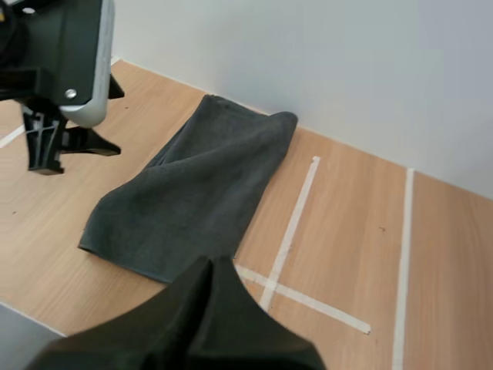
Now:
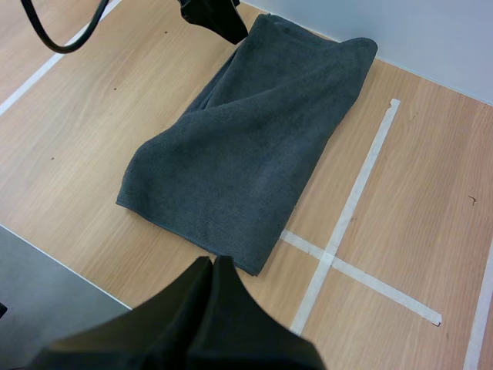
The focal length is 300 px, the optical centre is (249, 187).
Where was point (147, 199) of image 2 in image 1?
[108, 242]
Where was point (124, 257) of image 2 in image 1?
[83, 298]
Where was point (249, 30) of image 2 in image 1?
[197, 106]
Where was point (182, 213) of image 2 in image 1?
[140, 252]
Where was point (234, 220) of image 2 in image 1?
[188, 256]
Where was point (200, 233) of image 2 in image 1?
[157, 268]
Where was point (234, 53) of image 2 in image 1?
[185, 123]
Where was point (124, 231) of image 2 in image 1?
[83, 274]
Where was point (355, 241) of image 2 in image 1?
[293, 268]
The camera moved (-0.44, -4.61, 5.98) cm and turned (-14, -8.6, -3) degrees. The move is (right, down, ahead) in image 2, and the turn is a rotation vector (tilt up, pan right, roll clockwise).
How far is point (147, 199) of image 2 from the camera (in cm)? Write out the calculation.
In image 1: (108, 242)
Lens distortion: small
With the camera's turn undone = (108, 242) rotated by (14, 8.6, 3) degrees = (160, 161)
Parallax in y = 161 - 199 = -38 px
Pixels from centre = 161 - 187 = -26 px
Depth = (focal length * move down - pixels from centre * move ahead) / parallax = (300 * (-4.61) - (-26) * 5.98) / (-38) = (-1383 - (-155.48)) / (-38) = -1227.52 / (-38) = 32.3 cm
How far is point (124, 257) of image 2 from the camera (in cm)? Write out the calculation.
In image 1: (83, 298)
Lens distortion: small
With the camera's turn undone = (83, 298) rotated by (14, 8.6, 3) degrees = (141, 209)
Parallax in y = 209 - 257 = -48 px
Pixels from centre = 209 - 187 = 22 px
Depth = (focal length * move down - pixels from centre * move ahead) / parallax = (300 * (-4.61) - 22 * 5.98) / (-48) = (-1383 - 131.56) / (-48) = -1514.56 / (-48) = 31.6 cm
